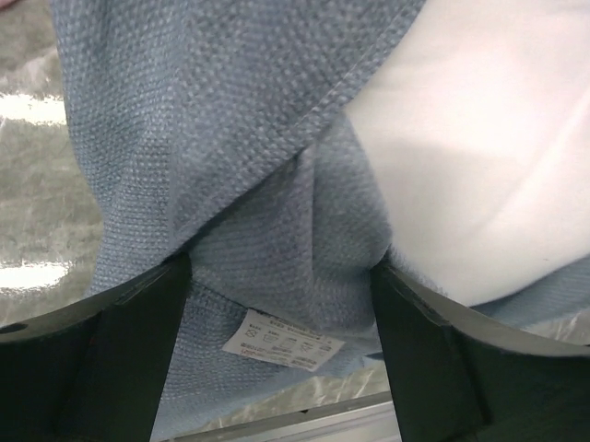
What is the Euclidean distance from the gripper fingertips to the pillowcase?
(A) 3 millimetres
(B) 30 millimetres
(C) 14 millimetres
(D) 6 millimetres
(B) 30 millimetres

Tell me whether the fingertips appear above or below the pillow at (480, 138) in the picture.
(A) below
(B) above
(A) below

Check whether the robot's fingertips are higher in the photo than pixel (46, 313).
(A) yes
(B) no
(A) yes

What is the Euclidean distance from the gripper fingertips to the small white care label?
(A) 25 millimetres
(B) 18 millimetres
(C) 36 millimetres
(C) 36 millimetres

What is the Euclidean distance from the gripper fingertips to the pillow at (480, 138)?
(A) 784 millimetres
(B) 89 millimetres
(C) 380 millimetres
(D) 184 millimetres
(B) 89 millimetres

